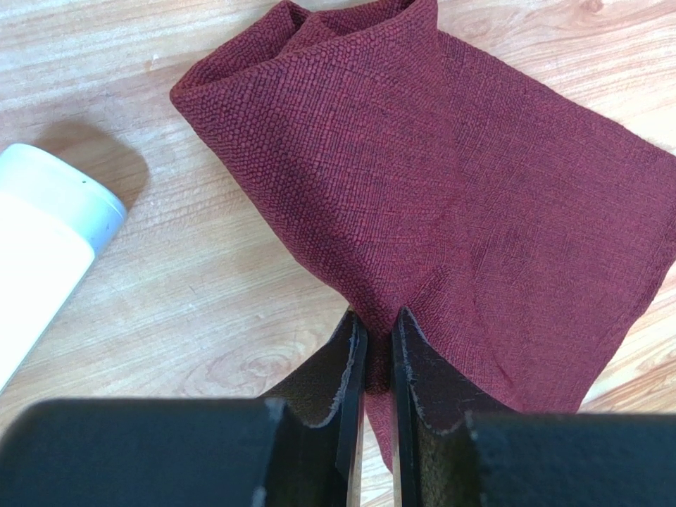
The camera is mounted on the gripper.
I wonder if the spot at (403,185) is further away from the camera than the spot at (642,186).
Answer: No.
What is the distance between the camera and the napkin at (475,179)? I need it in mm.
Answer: Approx. 164mm.
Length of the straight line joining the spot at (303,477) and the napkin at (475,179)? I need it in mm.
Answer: Approx. 141mm.
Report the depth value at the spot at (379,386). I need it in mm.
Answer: Approx. 122mm.
